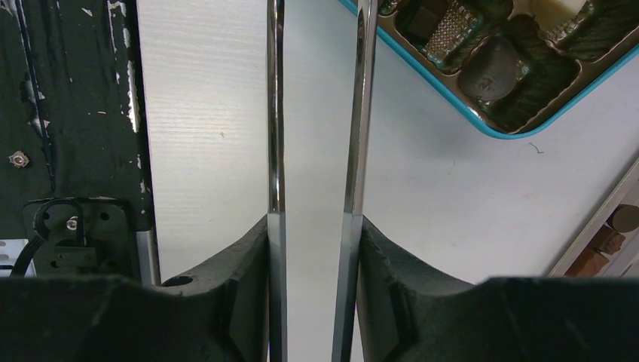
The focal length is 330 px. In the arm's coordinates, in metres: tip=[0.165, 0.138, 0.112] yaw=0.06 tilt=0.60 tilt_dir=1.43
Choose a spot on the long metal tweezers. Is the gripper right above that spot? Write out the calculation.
Long metal tweezers: pixel (276, 218)
Where the gripper would land: (297, 162)
Gap right in the image ≈ -0.017 m
Gap up in the image ≈ 0.009 m (measured in the arm's xy plane; from this camera angle, the point appears below the landing spot)
Image right, in the arm's axes = (cos(yaw), sin(yaw)) = (cos(0.06), sin(0.06)) = (0.998, 0.060)
Image up, in the arm's axes = (-sin(yaw), cos(yaw)) = (-0.060, 0.998)
Move = gap right * image right + gap up * image up = -0.017 * (0.998, 0.060) + 0.009 * (-0.060, 0.998) = (-0.018, 0.008) m
Goal = tip + move = (0.165, 0.138) + (-0.018, 0.008) = (0.147, 0.146) m
Distance to move = sqrt((-0.018)^2 + 0.008^2) = 0.01970 m
Lined up (within 0.02 m)? 0.01970 < 0.02, so yes
